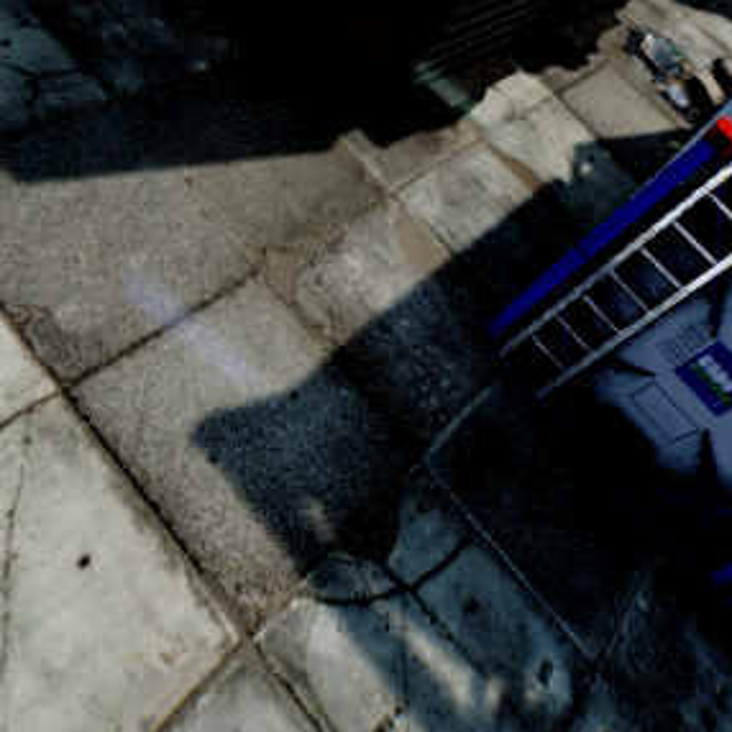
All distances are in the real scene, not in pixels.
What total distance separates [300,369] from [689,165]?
3.32 metres

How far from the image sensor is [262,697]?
17.9 ft

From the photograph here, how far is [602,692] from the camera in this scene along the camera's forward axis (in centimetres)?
672

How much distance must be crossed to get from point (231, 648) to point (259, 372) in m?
1.93

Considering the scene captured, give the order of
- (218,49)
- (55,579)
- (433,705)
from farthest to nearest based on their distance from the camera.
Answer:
1. (218,49)
2. (433,705)
3. (55,579)

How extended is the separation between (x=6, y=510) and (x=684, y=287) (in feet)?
16.2

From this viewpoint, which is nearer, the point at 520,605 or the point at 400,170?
the point at 520,605

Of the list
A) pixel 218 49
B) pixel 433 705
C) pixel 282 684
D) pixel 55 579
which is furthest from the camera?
pixel 218 49

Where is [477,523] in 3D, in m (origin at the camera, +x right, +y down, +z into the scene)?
(0.87, 1.16, 6.85)

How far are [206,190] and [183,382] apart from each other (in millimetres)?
1877

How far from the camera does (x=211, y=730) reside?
17.2 feet

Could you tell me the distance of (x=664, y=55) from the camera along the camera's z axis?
493 inches

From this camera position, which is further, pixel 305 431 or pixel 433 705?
pixel 305 431

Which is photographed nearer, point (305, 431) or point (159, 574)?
point (159, 574)

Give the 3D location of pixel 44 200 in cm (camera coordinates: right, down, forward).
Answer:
(-250, -130, 618)

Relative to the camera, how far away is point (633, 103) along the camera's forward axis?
11741 mm

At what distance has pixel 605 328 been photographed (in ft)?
23.1

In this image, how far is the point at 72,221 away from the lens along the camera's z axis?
6226 mm

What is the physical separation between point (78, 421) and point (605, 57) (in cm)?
999

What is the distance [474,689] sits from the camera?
6203 mm

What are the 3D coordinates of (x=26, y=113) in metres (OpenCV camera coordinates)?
(-2.82, -2.10, 6.45)

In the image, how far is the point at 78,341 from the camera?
230 inches

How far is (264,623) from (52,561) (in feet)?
4.57
